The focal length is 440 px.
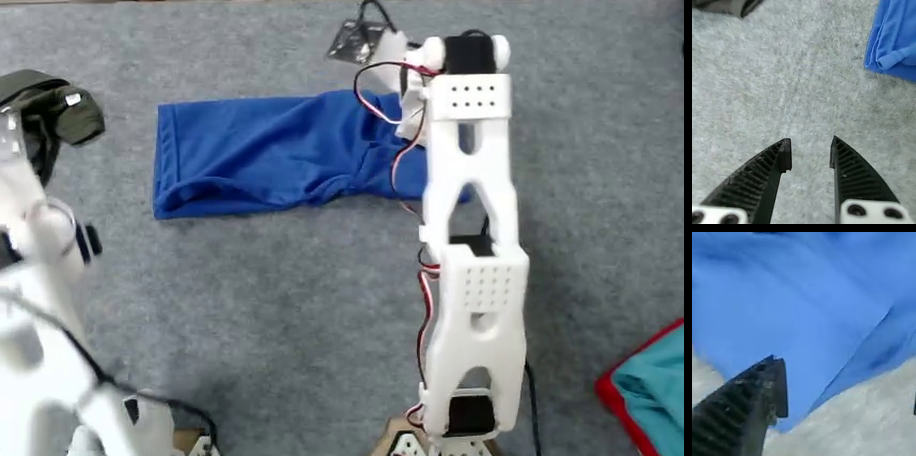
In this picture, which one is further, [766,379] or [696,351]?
[696,351]

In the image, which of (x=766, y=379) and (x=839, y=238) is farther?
(x=839, y=238)

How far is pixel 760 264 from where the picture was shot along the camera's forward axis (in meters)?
0.192

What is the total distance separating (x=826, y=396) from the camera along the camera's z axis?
222mm

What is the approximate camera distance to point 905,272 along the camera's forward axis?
0.204 meters

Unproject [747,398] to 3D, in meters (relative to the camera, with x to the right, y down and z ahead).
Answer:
(-0.015, 0.014, 0.115)

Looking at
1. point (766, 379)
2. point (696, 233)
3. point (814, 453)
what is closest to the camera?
point (766, 379)

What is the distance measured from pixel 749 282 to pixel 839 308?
0.043 metres

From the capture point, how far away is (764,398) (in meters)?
0.120

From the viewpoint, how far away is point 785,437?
0.789ft

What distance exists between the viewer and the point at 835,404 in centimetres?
23.8

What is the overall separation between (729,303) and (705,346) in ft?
0.078

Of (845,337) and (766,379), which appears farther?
(845,337)

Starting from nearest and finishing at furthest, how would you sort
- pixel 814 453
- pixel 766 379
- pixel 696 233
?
pixel 766 379 < pixel 696 233 < pixel 814 453

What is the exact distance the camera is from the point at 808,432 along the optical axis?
24.2 cm

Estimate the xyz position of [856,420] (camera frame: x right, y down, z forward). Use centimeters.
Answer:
(2.9, 4.2, 24.5)

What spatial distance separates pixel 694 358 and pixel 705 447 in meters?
0.124

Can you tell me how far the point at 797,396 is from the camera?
0.214 meters

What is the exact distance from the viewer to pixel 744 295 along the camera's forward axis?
19.8cm

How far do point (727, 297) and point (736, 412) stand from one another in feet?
0.320

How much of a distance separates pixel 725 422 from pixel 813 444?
5.84 inches

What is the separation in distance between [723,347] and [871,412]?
9.2 centimetres

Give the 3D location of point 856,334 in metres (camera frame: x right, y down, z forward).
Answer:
(0.025, -0.005, 0.206)
